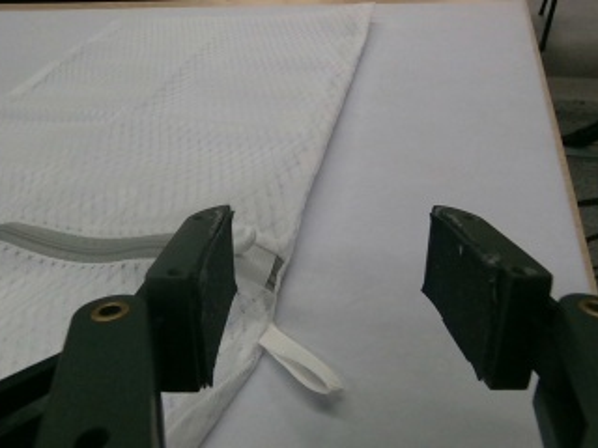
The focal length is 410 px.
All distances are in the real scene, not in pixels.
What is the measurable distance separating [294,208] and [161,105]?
6.29 inches

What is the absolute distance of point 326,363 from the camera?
148 mm

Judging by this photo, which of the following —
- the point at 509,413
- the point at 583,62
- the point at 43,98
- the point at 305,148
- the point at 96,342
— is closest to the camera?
the point at 96,342

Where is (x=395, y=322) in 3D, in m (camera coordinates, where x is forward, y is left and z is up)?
(0.154, -0.037, -0.037)

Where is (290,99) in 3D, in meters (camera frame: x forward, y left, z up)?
(0.284, 0.006, 0.087)

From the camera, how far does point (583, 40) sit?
145.5 centimetres

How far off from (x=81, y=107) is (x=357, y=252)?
260mm

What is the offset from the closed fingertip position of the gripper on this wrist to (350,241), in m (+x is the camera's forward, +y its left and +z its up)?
(0.074, -0.012, -0.002)

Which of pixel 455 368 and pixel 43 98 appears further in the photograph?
pixel 43 98

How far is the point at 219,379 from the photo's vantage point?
148mm

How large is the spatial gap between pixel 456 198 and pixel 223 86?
201mm

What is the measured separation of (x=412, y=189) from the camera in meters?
0.204

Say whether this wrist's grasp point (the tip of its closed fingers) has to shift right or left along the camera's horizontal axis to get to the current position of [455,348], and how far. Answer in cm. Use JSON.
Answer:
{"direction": "right", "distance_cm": 4.4}

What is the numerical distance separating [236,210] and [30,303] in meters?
0.103

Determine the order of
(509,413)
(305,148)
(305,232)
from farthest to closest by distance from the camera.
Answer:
(305,148) → (305,232) → (509,413)

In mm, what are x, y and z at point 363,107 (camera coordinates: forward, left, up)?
(265, -42, 76)

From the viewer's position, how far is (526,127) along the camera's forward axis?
0.226 m

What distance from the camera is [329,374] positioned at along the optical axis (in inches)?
5.60

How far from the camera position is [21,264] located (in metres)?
0.205

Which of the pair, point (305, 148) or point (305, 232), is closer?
point (305, 232)

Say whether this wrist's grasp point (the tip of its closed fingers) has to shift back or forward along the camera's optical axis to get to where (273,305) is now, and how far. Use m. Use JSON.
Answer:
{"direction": "forward", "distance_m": 0.055}

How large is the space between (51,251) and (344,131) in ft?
0.573

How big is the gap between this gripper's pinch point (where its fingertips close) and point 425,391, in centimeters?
6.3

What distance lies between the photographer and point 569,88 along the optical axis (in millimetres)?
1255

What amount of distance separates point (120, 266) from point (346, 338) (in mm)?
114

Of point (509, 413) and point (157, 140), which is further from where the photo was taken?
point (157, 140)

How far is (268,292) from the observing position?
170mm
